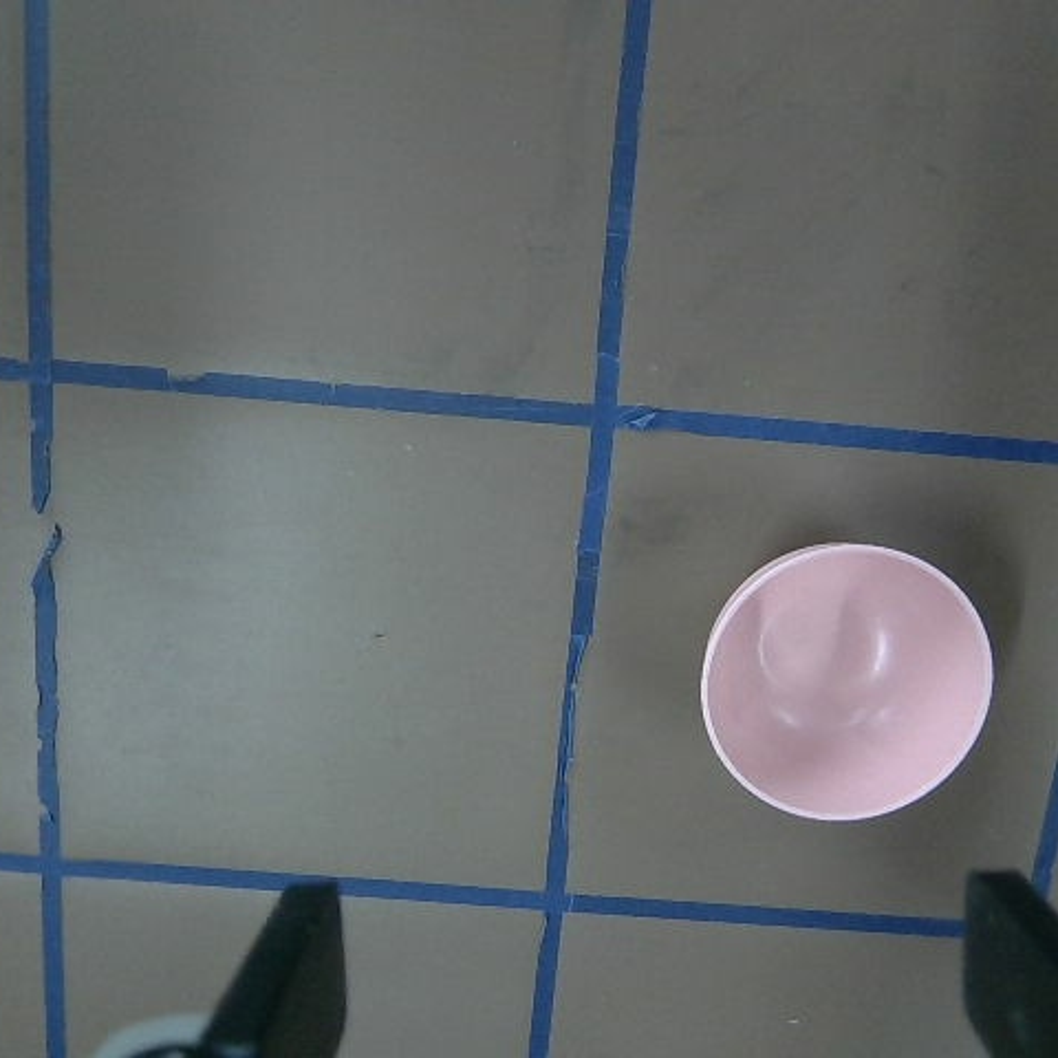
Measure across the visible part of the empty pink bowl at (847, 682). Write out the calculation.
Real span ≈ 11.8 cm
Edge pixels: (847, 543), (847, 821)
Span in the image = 821 - 543 = 278 px
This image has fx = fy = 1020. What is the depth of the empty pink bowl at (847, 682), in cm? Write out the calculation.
Depth = focal length × real span / span in the image = 1020 × 11.8 / 278 = 43.3 cm
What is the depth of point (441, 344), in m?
0.437
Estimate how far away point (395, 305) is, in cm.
43.3
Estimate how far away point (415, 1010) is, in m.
0.510
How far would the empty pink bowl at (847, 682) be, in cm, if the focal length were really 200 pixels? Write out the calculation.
Depth = focal length × real span / span in the image = 200 × 11.8 / 278 = 8.5 cm
